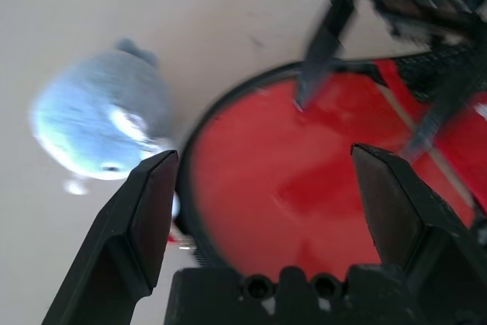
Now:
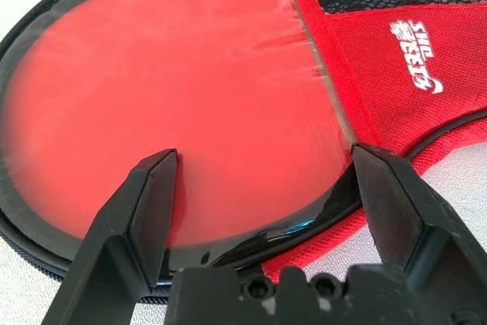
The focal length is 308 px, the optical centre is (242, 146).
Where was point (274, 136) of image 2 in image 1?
hidden
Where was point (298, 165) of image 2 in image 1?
hidden
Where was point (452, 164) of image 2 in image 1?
out of view
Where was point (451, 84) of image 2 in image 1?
out of view
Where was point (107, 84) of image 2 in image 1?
[253, 130]
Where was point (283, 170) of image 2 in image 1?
hidden
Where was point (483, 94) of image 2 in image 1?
out of view
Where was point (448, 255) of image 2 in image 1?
on the gripper
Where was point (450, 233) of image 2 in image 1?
on the gripper
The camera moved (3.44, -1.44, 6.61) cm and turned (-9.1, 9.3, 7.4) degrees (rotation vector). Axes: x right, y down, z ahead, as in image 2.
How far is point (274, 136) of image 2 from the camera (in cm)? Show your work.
Same point in image 1: hidden, so can't triangulate
Depth by eye: about 13.2 cm
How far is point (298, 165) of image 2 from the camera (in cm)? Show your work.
Same point in image 1: hidden, so can't triangulate
Depth by eye: about 12.7 cm
